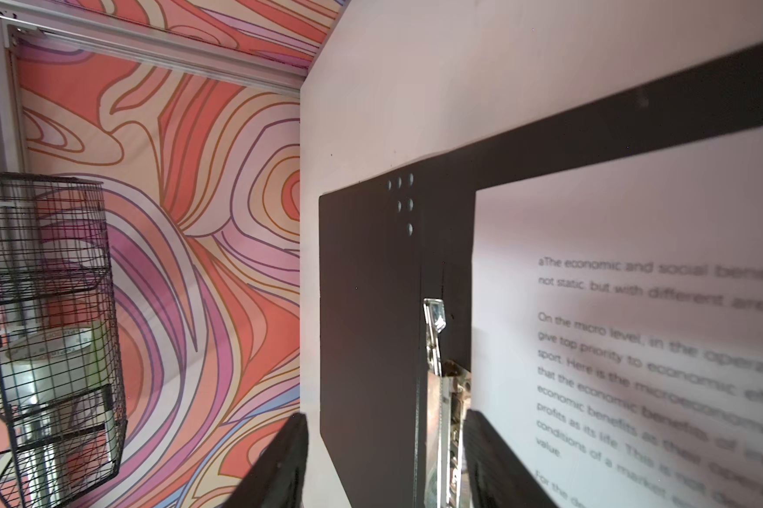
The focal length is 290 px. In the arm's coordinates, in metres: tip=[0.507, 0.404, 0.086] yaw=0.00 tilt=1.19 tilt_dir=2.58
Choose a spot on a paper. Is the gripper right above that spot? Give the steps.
Paper: at (646, 260)
Spot straight below the gripper: (516, 393)
Error right in the image ≈ 0.045 m
Error up in the image ≈ 0.050 m
Image right, in the arm's axes = (cos(yaw), sin(yaw)) = (cos(0.00), sin(0.00)) = (1.000, 0.000)
Image up, in the arm's axes = (-sin(yaw), cos(yaw)) = (0.000, 1.000)
Move = error right × image right + error up × image up = 0.045 × (1.000, 0.000) + 0.050 × (0.000, 1.000) = (0.045, 0.050) m
Goal = tip + move = (0.507, 0.404) + (0.045, 0.050) = (0.552, 0.454) m
Distance to move = √(0.045² + 0.050²) = 0.067 m
Lined up (within 0.02 m)? 0.067 ≥ 0.02, so no
